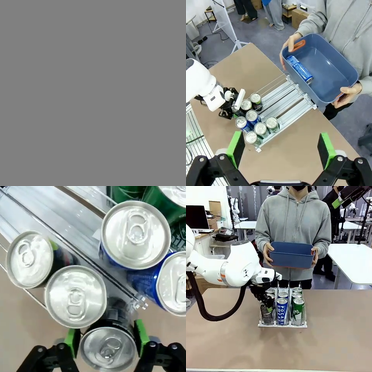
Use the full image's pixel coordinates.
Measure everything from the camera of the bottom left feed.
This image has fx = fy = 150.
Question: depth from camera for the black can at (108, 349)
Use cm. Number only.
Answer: 10.5

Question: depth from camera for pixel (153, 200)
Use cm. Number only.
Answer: 11.5

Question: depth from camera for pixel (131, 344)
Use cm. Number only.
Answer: 10.3

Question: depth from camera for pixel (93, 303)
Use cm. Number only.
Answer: 12.0

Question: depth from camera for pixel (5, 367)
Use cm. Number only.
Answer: 27.3

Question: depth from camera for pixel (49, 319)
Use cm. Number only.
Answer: 25.5

